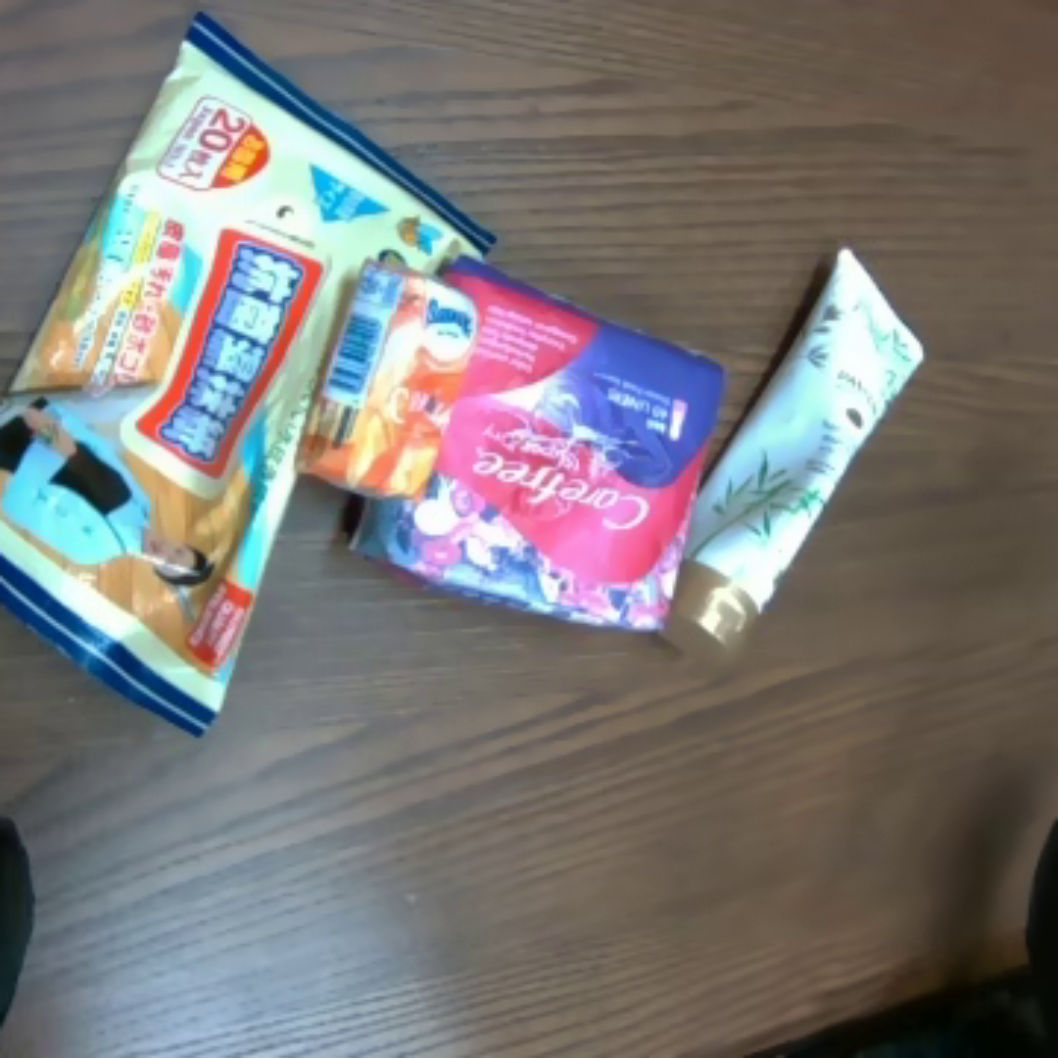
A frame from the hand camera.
Q: Give the depth of the orange pack located at x=377, y=386 relative to the camera.
A: The camera depth at the orange pack located at x=377, y=386 is 0.311 meters.
Q: Please work out how wide the tube located at x=789, y=454 is.
A: Measured across, the tube located at x=789, y=454 comes to 0.054 meters.
Q: Say which is more distant from the camera: the tube located at x=789, y=454 or the snack bag located at x=142, y=415.
A: Of the tube located at x=789, y=454 and the snack bag located at x=142, y=415, the more remote from the camera is the tube.
Q: Give the depth of the purple pack located at x=553, y=474 relative to the camera.
A: The z-distance from the camera to the purple pack located at x=553, y=474 is 0.369 meters.
